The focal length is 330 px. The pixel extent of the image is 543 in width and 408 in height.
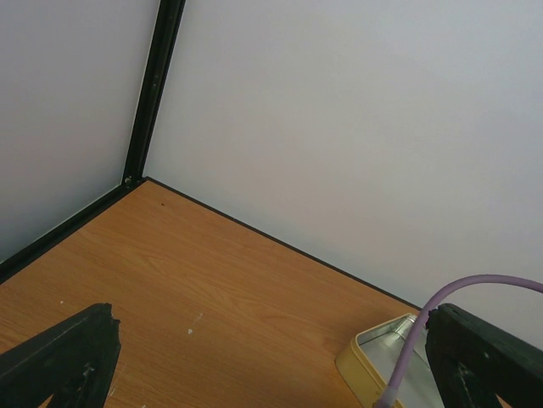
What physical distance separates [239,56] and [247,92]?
0.06 meters

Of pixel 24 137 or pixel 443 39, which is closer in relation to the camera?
pixel 24 137

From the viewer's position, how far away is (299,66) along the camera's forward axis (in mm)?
572

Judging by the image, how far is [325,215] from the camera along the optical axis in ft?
2.24

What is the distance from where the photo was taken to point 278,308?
0.54 m

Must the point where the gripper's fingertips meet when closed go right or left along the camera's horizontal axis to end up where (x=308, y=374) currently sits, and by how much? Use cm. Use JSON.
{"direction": "right", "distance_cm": 5.4}

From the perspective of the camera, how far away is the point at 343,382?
0.47 metres

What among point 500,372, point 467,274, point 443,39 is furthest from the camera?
point 467,274

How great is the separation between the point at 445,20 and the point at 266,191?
41.6 cm

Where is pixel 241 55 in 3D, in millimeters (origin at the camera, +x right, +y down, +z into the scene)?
(-48, -263, 583)

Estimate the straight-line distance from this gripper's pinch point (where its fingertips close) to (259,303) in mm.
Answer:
455

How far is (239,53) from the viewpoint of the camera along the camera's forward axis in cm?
58.2

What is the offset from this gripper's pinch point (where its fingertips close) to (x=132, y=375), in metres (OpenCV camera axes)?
(-0.152, 0.154, 0.270)

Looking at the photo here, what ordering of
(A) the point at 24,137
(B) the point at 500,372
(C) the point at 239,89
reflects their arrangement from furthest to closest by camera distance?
(C) the point at 239,89 > (A) the point at 24,137 > (B) the point at 500,372

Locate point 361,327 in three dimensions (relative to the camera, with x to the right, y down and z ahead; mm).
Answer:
(162, 216, 582)

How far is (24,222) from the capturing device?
1.542 feet

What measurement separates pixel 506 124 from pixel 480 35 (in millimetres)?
151

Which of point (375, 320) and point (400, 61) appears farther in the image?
point (375, 320)

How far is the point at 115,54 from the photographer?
503 millimetres

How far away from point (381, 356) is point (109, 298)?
0.43 metres

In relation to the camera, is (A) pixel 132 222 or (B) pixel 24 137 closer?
(B) pixel 24 137

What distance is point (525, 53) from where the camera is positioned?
0.50 m

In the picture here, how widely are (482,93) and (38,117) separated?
65.2cm

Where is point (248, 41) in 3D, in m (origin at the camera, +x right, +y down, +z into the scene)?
(-0.036, -0.282, 0.571)

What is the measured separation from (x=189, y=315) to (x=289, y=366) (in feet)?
0.51

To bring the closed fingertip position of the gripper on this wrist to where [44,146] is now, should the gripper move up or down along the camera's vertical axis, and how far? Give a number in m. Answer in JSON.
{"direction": "up", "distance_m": 0.114}

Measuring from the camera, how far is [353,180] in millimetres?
640
